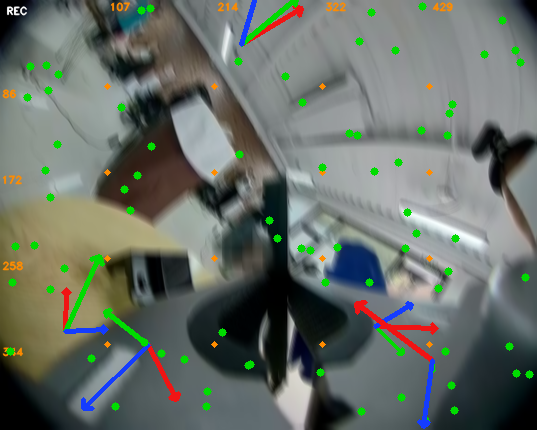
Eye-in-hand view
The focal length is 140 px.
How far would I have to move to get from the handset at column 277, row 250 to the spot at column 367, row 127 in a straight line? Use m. About 2.11 meters, straight-line.
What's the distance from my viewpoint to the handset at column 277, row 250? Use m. About 0.10 meters.
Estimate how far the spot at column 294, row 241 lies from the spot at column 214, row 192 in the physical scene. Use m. Roughly 2.50 meters in a straight line.
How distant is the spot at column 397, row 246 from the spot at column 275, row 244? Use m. Roughly 3.26 meters.
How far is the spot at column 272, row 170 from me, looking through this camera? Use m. Estimated at 4.59 meters.
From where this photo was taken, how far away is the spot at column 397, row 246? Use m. Roughly 2.08 meters from the viewpoint.
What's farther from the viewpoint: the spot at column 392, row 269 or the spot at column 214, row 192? It's the spot at column 214, row 192.
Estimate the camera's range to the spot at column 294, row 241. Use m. I'd say 3.76 meters.
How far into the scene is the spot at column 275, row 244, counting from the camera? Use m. About 0.10 meters from the camera.
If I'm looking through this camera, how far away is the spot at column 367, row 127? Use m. Its depth is about 1.34 meters.
